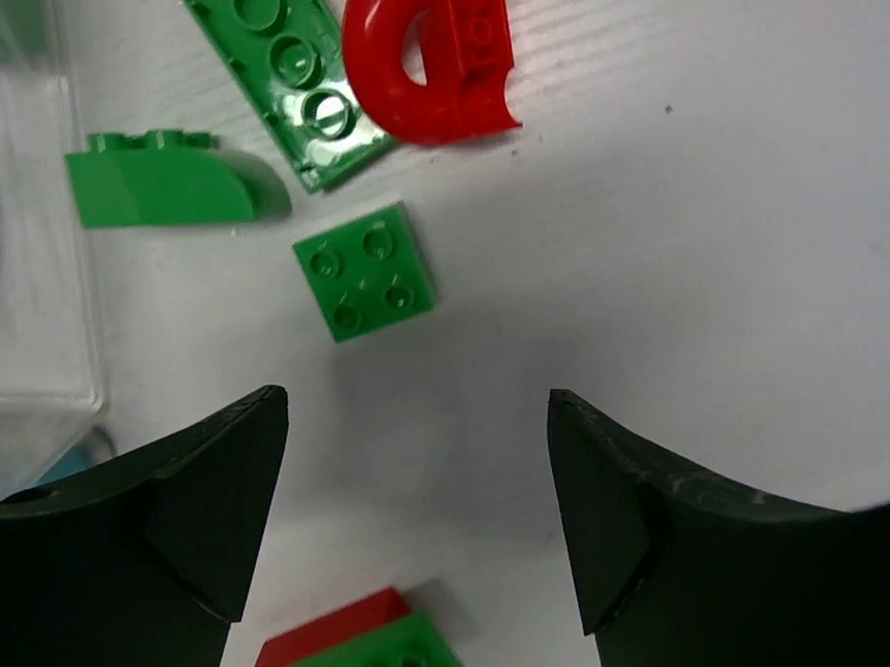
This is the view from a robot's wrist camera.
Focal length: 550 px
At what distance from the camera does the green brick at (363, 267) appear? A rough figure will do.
15 cm

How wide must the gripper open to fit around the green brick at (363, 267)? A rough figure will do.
3 cm

